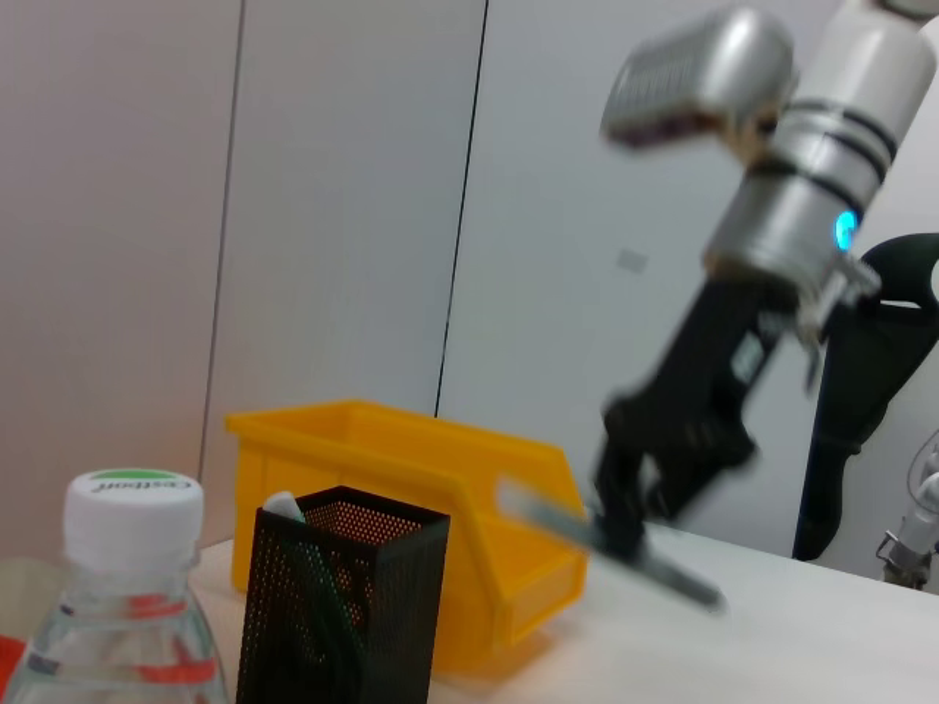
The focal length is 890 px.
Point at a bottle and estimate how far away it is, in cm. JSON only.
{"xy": [125, 638], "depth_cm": 21.8}
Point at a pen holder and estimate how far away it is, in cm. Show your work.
Position in the image: (344, 585)
Edge pixels: (248, 590), (437, 611)
Apparent span = sqrt((437 - 248)^2 + (611 - 590)^2) = 190 px
Physical span: about 9.6 cm
Distance = focal length * physical span / apparent span = 890 * 9.6 / 190 = 45.0 cm
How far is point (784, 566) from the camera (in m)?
0.823
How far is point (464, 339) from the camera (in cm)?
101.1
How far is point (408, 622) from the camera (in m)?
0.441
